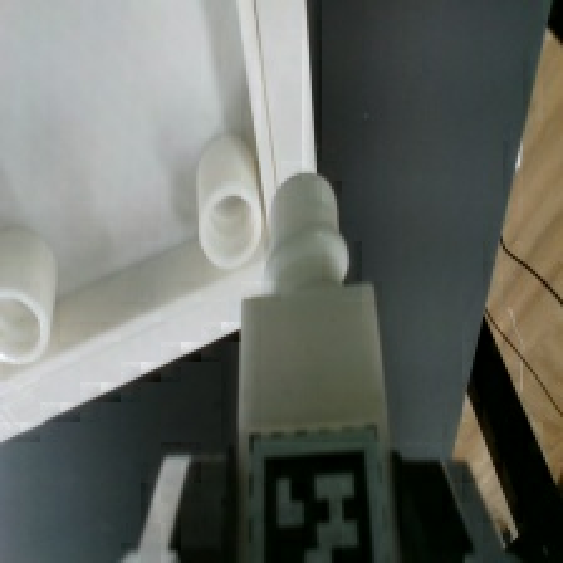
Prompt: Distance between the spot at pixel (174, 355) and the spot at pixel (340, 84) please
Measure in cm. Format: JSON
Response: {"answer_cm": 13.0}

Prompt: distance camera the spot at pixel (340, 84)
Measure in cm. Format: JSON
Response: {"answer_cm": 22.1}

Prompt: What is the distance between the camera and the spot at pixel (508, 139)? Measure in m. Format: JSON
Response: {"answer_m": 0.269}

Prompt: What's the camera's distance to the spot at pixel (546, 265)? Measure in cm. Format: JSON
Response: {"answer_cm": 175.6}

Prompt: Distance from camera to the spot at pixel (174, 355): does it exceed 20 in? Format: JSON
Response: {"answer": false}

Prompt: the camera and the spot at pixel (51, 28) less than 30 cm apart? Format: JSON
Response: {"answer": true}

